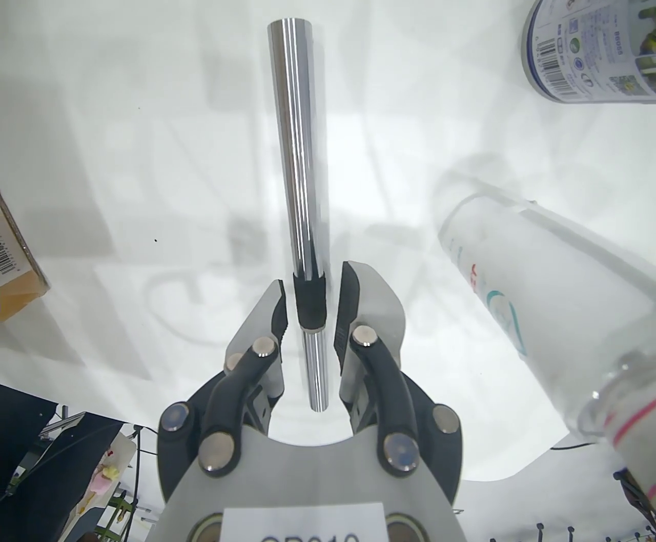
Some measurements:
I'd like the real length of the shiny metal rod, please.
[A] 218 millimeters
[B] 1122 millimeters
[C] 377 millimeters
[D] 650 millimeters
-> [A] 218 millimeters
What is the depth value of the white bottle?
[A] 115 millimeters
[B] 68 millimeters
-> [B] 68 millimeters
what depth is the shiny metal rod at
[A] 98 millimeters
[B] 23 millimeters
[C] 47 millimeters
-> [A] 98 millimeters
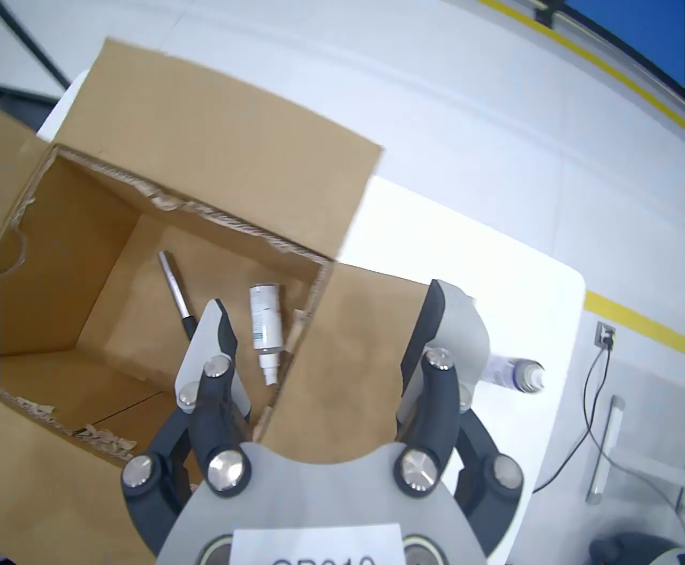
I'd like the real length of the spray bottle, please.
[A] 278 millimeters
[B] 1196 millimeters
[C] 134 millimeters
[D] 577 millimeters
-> [C] 134 millimeters
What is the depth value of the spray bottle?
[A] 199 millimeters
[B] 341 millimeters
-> [B] 341 millimeters
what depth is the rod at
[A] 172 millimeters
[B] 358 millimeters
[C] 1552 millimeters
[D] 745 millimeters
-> [B] 358 millimeters
